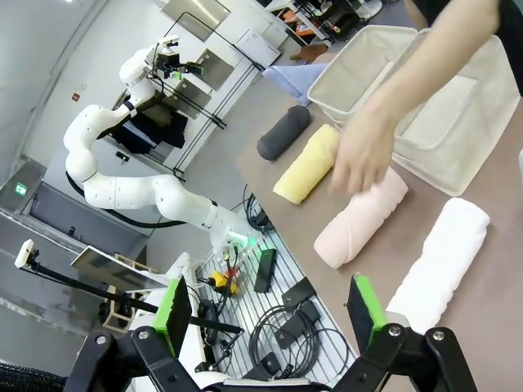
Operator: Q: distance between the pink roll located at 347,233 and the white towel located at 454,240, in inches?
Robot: Roughly 8.4 in.
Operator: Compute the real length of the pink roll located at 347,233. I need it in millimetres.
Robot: Roughly 217 mm.
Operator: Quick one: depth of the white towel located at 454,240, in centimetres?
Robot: Roughly 36.7 cm.
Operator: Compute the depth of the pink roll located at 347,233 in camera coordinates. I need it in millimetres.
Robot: Roughly 544 mm.
